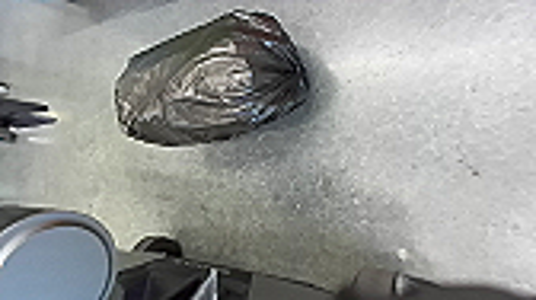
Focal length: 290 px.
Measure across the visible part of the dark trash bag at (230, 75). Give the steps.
True span ≈ 34.2 cm
Opposite edges: (123, 123), (292, 48)
Apparent span = √((292 − 123)² + (123 − 48)²) = 185 px
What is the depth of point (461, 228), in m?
0.456
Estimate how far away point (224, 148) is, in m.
0.733
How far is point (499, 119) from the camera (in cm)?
43.5
